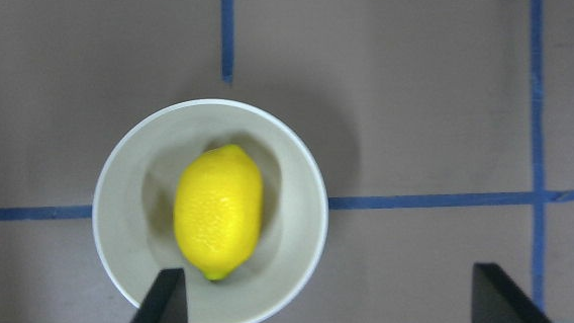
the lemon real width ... 5.9 cm
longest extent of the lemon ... 9.3 cm
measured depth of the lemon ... 31.2 cm
